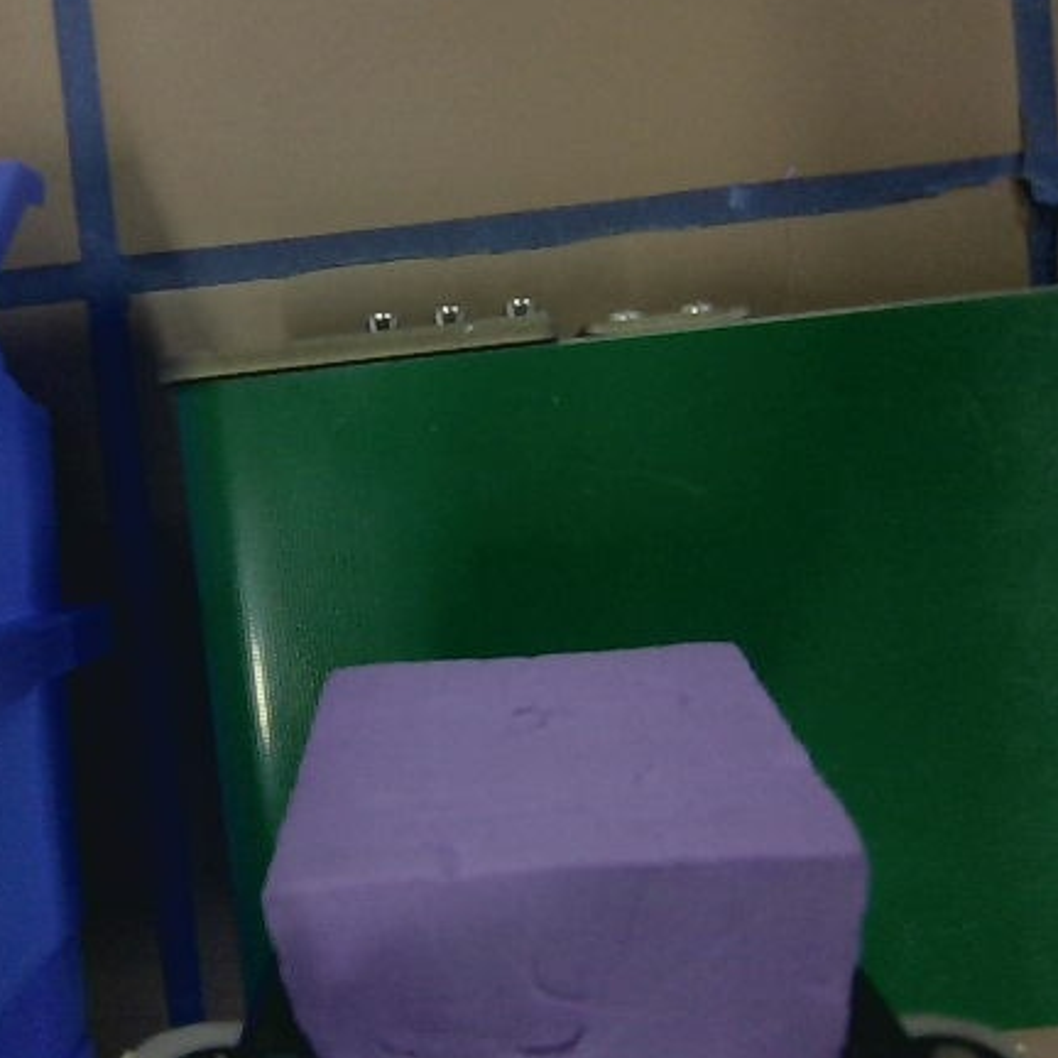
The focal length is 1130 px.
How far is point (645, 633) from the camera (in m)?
0.215
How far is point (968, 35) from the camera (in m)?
0.270
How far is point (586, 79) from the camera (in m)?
0.269
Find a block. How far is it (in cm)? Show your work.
Position in the image: (569, 904)
Edges: (265, 890), (865, 890)
Apparent size = 865 - 265 = 600 px
Real size ≈ 6.2 cm
Distance = focal length * real size / apparent size = 1130 * 6.2 / 600 = 11.7 cm
